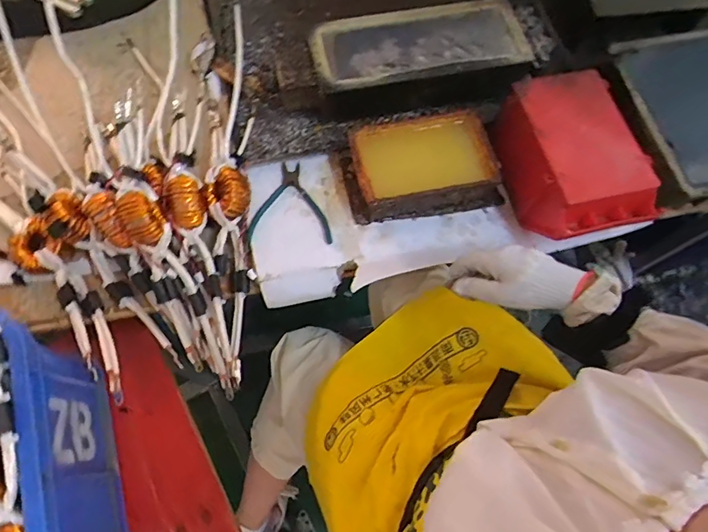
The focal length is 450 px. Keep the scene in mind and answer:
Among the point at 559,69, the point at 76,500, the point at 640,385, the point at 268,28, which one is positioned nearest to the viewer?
the point at 640,385

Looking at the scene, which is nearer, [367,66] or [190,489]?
[190,489]

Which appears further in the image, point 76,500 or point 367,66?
point 367,66

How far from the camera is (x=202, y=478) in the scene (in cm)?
62.0

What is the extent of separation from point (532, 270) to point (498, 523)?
30.5 centimetres

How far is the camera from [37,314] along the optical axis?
0.656 m

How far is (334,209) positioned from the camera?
695 mm

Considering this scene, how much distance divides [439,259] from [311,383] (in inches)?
11.27

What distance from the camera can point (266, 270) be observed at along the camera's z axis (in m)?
0.651

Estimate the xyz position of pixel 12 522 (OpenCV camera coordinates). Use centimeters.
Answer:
(-32.8, 24.6, 43.3)

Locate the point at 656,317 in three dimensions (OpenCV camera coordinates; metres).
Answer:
(0.292, 0.049, 0.435)

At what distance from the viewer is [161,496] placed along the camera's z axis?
610 millimetres

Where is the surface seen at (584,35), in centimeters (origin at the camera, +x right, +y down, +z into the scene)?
(43.9, -43.9, 85.9)

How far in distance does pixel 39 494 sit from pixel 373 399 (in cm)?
39.5

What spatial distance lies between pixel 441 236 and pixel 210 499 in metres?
0.492

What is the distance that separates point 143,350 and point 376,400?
347 millimetres

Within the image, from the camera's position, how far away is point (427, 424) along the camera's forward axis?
53.5 cm

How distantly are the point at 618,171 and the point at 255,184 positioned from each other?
20.19 inches

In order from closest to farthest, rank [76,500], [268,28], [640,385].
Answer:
1. [640,385]
2. [76,500]
3. [268,28]

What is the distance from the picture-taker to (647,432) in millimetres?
263

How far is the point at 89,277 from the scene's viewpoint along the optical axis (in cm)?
66.7

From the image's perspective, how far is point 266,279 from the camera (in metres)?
0.651

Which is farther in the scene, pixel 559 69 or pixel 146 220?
pixel 559 69
